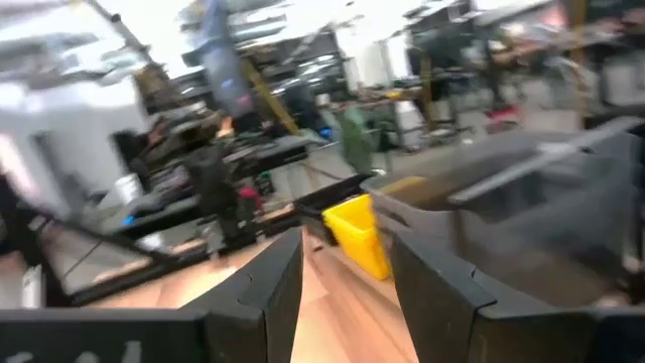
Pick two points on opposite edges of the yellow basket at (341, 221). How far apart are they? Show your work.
Physical size ~ 9.8 cm
Edge pixels: (345, 202), (364, 270)
Apparent size = sqrt((364 - 345)**2 + (270 - 202)**2) = 71 px
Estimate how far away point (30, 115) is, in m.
4.16
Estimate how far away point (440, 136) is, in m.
4.13
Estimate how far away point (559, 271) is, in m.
0.27
